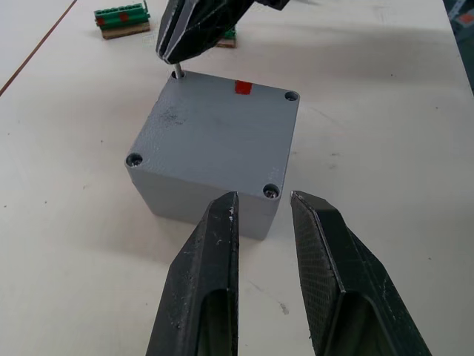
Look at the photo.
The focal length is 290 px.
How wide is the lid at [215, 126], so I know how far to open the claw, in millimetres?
74mm
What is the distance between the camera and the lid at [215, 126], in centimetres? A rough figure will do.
15cm
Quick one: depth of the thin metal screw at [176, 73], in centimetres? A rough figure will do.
16cm
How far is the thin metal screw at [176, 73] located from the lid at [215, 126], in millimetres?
44mm
